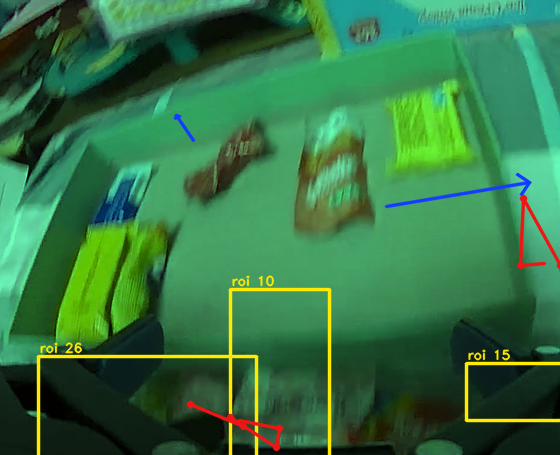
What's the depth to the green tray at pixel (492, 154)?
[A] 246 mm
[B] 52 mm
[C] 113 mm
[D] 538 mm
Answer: A
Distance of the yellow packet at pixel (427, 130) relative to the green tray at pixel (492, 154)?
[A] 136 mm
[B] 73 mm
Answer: B
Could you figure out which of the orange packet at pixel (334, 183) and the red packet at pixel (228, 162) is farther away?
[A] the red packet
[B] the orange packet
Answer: A
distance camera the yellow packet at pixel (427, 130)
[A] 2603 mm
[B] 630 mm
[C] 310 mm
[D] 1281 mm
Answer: C
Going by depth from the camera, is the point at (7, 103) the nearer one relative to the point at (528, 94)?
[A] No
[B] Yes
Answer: A
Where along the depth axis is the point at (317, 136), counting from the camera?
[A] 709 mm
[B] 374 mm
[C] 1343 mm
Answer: B
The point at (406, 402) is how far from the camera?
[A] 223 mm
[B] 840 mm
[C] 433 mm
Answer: A
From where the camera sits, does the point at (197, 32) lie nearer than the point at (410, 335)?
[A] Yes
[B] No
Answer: B
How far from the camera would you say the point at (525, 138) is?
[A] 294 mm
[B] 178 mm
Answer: A
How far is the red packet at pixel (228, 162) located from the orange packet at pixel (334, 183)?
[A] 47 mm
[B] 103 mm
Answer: B
